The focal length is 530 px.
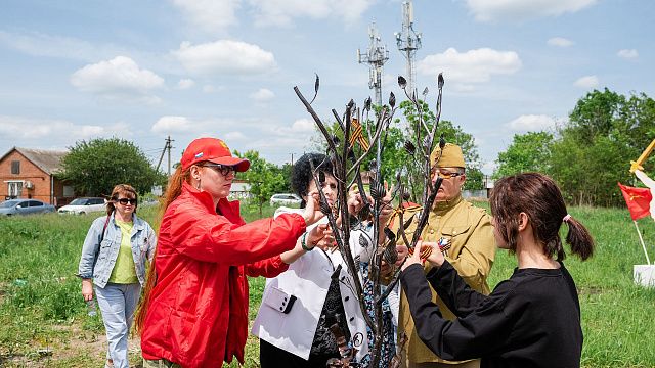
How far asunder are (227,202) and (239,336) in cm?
66

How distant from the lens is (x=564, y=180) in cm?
3397

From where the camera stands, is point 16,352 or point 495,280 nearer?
point 16,352

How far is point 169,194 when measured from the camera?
2.49 metres

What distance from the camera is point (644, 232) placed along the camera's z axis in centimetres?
1541

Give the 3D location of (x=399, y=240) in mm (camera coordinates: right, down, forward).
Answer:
(300, 236, 2189)

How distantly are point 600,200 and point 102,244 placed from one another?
34.8 m

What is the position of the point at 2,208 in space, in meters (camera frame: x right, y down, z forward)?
(-16.81, 1.24, 27.25)

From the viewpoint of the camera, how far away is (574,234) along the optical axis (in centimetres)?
180

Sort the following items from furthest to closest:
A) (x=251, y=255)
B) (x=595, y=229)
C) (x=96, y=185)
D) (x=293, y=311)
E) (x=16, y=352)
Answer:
(x=96, y=185)
(x=595, y=229)
(x=16, y=352)
(x=293, y=311)
(x=251, y=255)

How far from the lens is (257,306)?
280 inches

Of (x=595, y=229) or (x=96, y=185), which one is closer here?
(x=595, y=229)

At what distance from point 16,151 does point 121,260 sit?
146 feet

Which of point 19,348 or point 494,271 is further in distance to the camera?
point 494,271

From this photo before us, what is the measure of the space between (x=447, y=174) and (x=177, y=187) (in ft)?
4.28

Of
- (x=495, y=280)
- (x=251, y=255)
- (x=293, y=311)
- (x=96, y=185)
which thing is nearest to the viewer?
(x=251, y=255)

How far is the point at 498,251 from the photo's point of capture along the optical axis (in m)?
11.2

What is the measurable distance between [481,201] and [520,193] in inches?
1042

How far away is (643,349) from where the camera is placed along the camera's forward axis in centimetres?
475

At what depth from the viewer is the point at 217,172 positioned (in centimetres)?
241

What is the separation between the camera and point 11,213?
2650 centimetres

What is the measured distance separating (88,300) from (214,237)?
349 centimetres

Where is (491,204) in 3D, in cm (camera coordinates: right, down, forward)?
(57, 7, 183)
